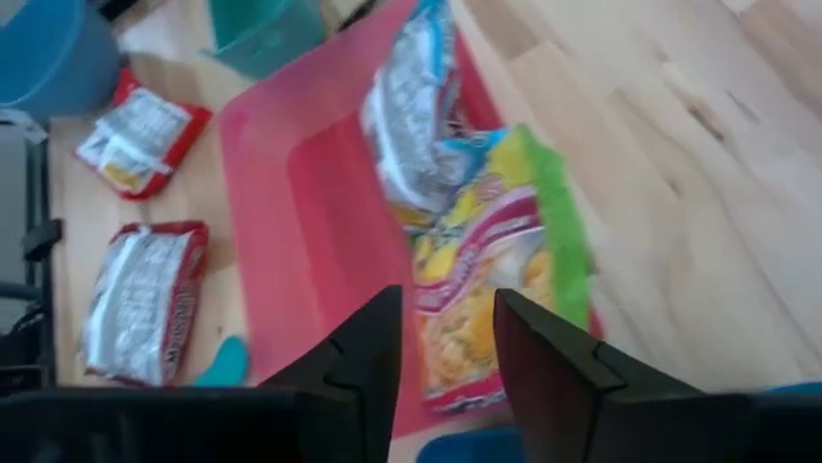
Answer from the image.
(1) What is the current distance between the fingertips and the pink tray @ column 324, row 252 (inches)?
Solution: ~9 in
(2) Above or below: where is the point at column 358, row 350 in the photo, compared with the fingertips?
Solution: below
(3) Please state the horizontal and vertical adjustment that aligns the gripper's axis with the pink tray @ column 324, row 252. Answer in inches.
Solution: left: 3 in; down: 3 in
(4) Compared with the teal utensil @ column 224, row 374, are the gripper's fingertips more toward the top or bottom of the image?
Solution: top
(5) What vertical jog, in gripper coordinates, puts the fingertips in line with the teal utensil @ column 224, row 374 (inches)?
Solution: down: 6 in
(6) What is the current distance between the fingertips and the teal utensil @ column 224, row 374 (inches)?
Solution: ~11 in
